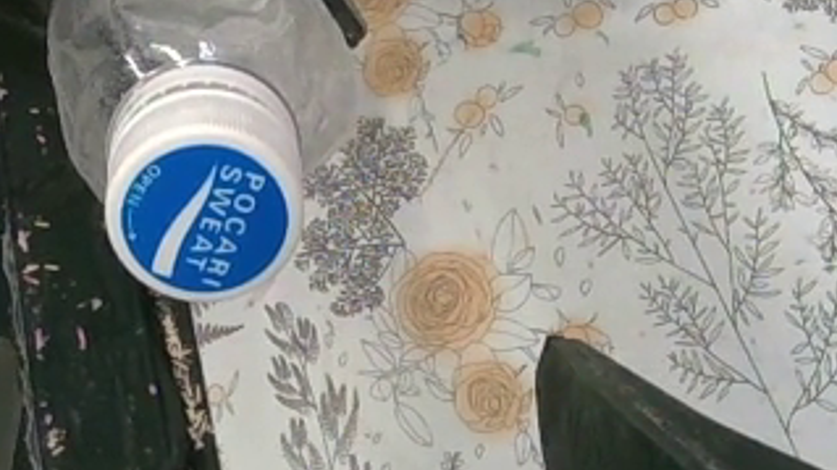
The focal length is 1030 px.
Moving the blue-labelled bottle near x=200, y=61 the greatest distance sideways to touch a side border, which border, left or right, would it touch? Right
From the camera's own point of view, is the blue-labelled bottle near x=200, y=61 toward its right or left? Left
